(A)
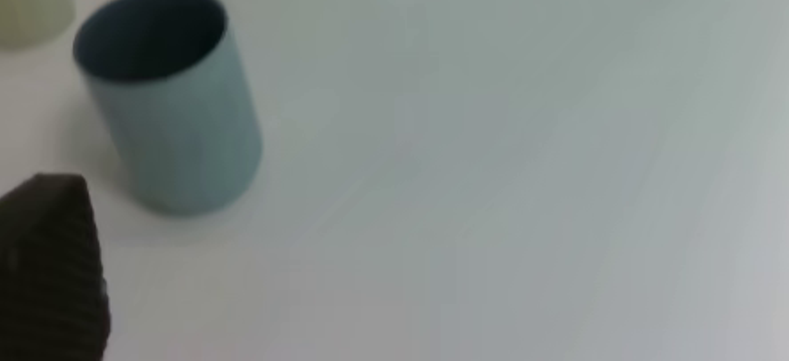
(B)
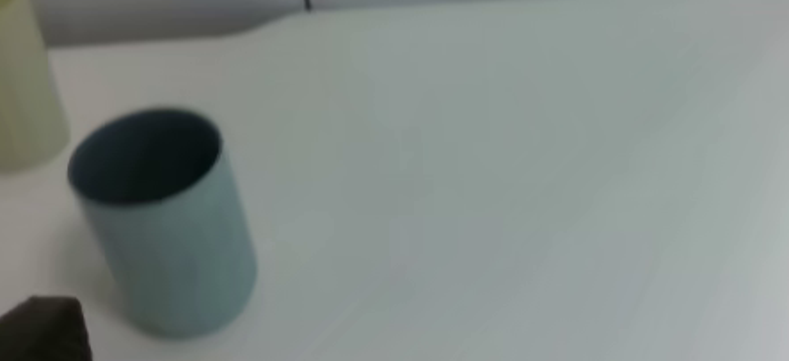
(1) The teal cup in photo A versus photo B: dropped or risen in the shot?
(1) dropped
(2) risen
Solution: (2)
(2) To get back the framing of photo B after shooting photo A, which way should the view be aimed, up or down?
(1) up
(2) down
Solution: (1)
